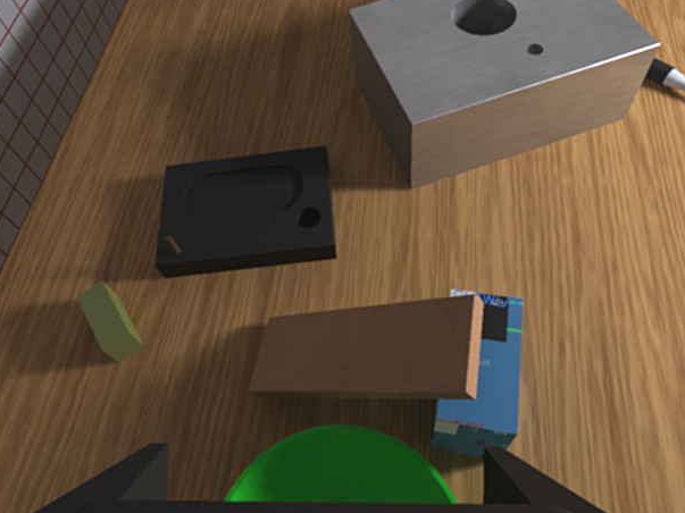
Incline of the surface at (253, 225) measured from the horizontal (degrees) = 0
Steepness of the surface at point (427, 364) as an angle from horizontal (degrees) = 31
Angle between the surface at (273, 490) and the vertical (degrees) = 46
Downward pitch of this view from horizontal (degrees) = 60
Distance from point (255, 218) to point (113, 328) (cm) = 13
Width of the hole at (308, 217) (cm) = 2
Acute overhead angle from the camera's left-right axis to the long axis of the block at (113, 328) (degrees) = 55
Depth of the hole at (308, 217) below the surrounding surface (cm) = 1
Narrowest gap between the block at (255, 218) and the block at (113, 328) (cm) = 4
